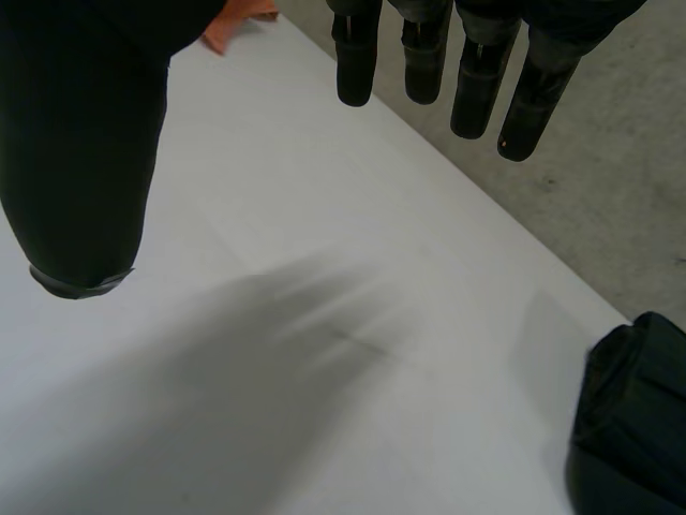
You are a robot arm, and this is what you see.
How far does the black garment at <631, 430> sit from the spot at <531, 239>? approximately 41.3 cm
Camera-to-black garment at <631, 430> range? approximately 27.4 cm
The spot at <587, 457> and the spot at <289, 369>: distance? approximately 22.8 cm
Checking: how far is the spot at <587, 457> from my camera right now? approximately 29.4 cm
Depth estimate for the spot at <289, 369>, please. approximately 22.6 cm
